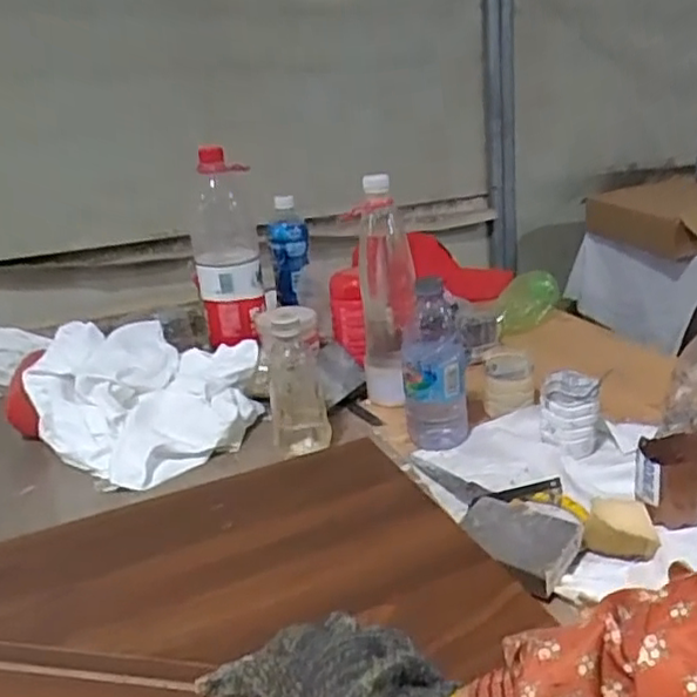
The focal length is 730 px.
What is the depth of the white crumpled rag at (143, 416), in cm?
86.3
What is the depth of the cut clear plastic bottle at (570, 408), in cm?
80.2
